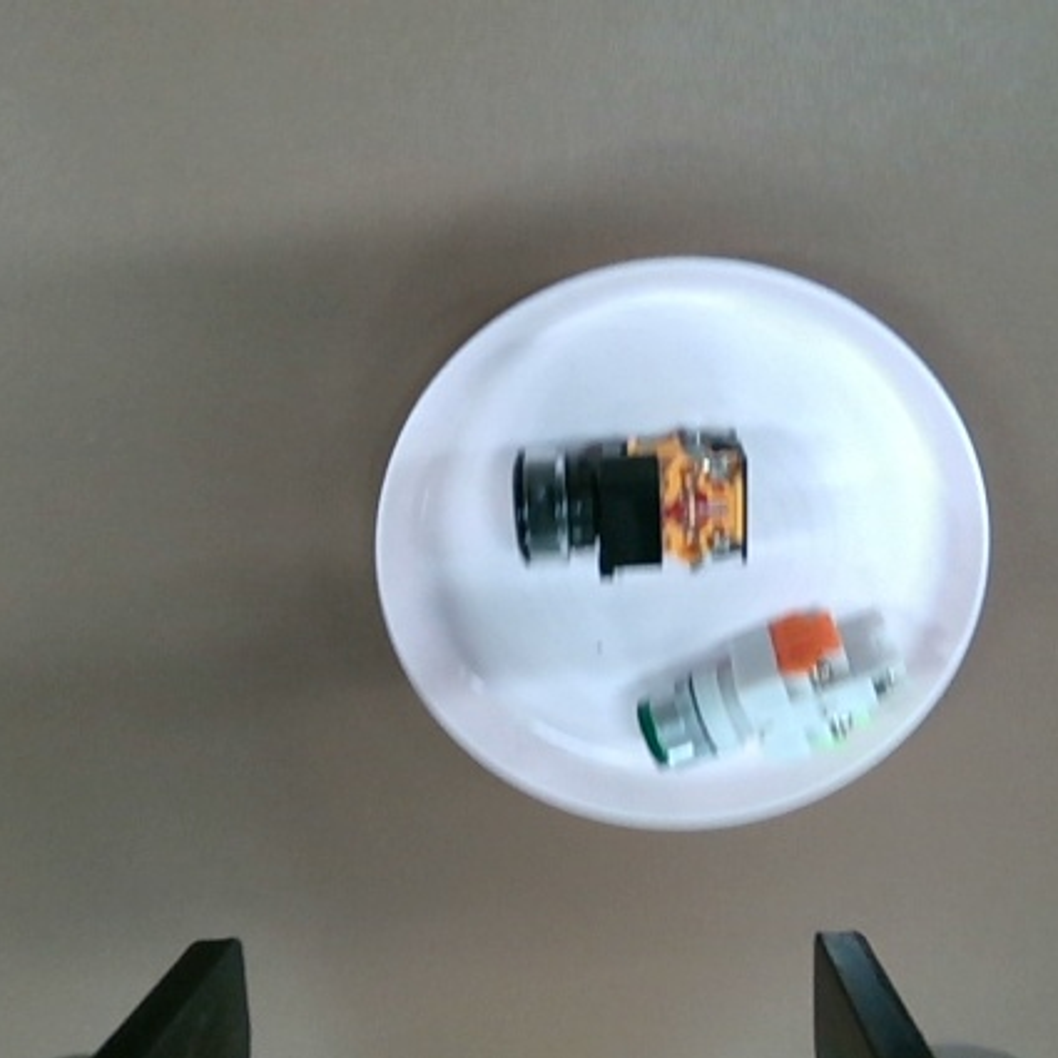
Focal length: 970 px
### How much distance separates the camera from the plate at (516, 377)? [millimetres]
282 mm or so.

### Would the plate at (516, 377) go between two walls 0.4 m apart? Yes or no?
yes

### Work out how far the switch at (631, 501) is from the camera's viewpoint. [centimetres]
27.1 cm, roughly.

